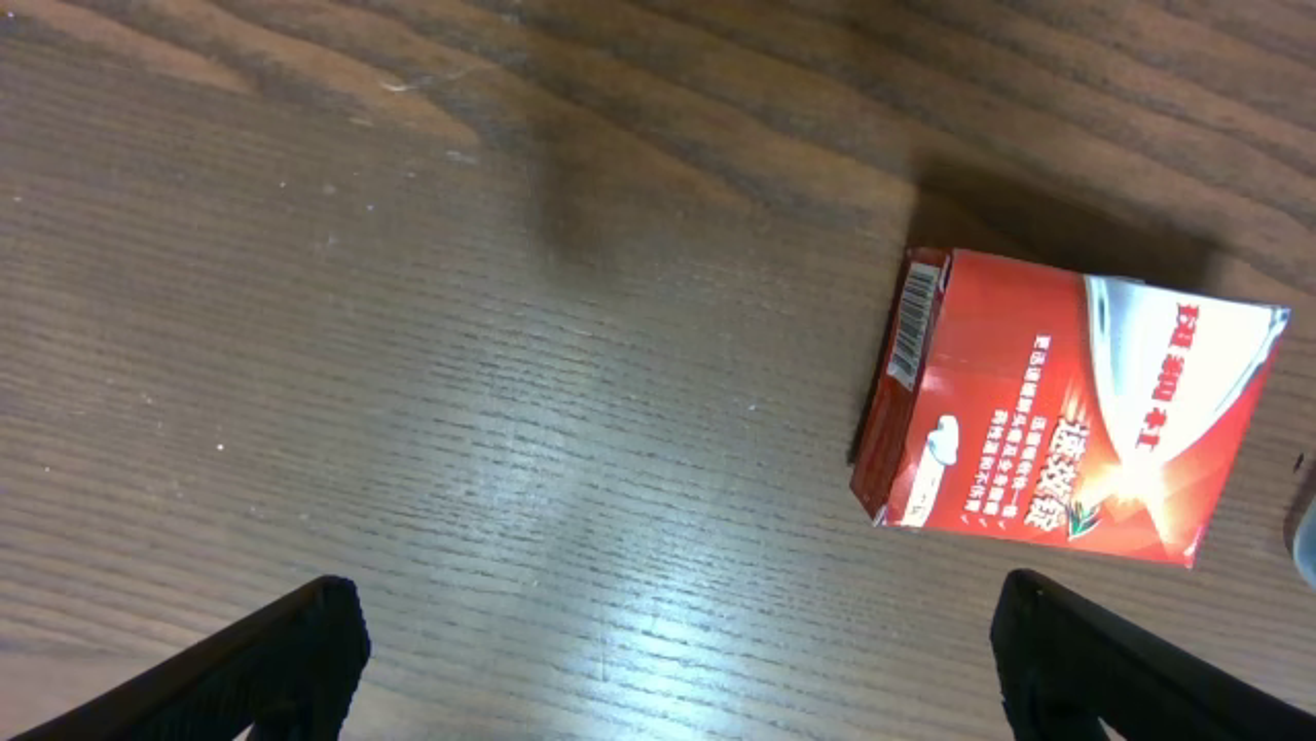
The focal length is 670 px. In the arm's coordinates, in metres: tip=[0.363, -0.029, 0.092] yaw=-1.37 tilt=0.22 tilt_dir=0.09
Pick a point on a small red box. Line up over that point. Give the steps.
Small red box: pixel (1072, 381)
Spot straight below the gripper: (651, 404)
Error right in the image: about 0.099 m
Error up in the image: about 0.018 m
Image right, in the arm's axes = (cos(yaw), sin(yaw)) = (cos(-1.37), sin(-1.37)) = (0.199, -0.980)
Image up, in the arm's axes = (-sin(yaw), cos(yaw)) = (0.980, 0.199)
Move = error right * image right + error up * image up = 0.099 * (0.199, -0.980) + 0.018 * (0.980, 0.199) = (0.037, -0.093) m
New position = tip + move = (0.363, -0.029) + (0.037, -0.093) = (0.400, -0.122) m
Length of the move = sqrt(0.037^2 + (-0.093)^2) = 0.100 m
Lined up before the move (within 0.02 m)? 0.100 >= 0.02, so no
